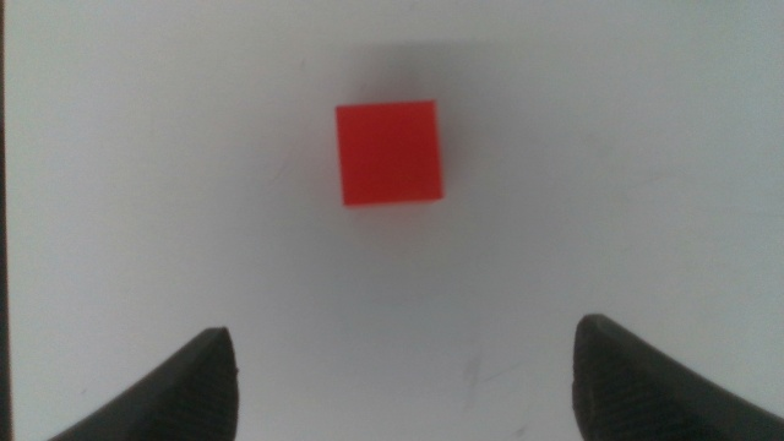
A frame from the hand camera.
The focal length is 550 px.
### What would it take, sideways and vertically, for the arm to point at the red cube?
0.6 cm left; 1.7 cm up

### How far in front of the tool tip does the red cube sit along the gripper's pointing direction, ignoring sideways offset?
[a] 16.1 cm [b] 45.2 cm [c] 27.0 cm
[a]

